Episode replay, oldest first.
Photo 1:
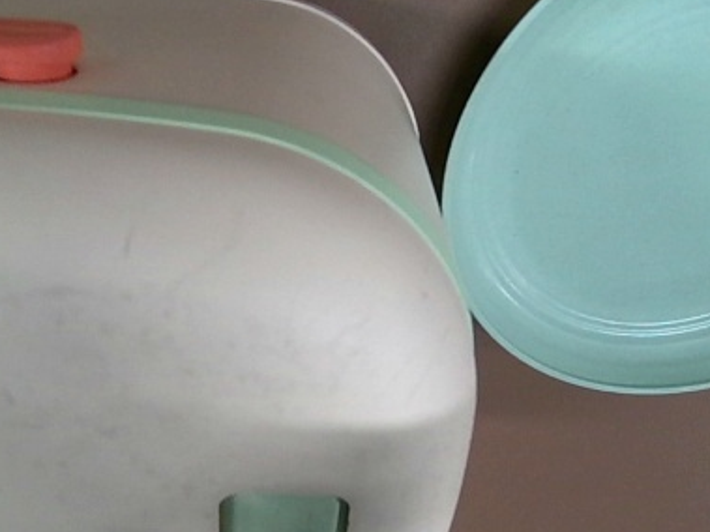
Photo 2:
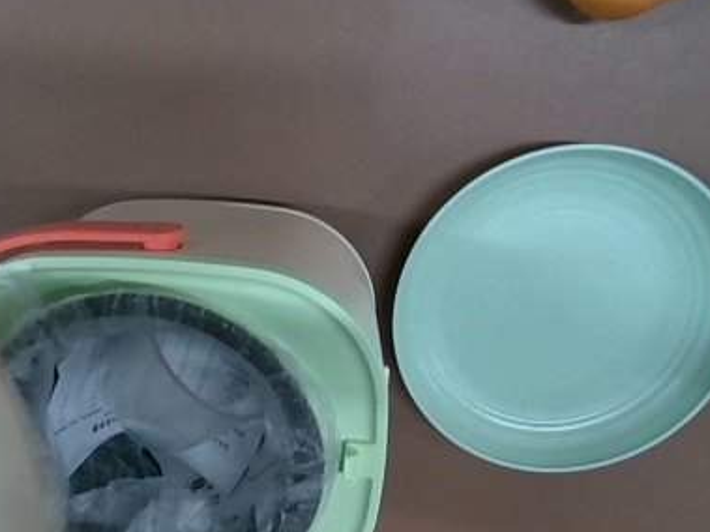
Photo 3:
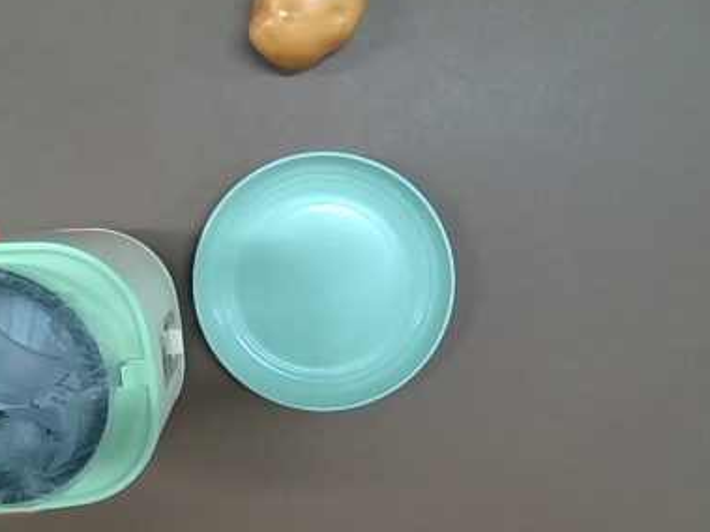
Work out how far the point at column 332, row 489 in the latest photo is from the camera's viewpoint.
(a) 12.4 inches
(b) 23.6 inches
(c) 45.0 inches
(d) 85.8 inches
b
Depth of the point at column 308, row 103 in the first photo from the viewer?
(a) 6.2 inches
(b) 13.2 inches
a
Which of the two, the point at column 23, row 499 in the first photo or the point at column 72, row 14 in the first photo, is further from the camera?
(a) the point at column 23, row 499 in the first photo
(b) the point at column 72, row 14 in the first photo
b
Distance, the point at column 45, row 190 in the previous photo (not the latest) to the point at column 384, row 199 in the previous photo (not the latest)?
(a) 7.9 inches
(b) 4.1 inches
a
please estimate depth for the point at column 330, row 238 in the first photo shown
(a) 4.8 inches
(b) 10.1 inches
a
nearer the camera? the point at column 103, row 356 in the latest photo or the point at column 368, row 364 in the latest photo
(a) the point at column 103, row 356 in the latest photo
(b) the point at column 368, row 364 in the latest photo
a
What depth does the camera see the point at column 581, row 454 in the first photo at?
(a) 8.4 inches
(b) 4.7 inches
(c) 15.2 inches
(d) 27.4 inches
c
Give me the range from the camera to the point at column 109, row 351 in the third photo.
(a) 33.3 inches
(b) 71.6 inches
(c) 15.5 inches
c
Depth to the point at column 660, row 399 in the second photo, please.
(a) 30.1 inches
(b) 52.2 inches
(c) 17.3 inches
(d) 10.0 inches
c
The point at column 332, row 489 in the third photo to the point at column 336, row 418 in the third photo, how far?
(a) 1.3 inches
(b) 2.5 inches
b
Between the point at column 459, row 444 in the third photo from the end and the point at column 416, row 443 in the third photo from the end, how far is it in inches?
0.5 inches
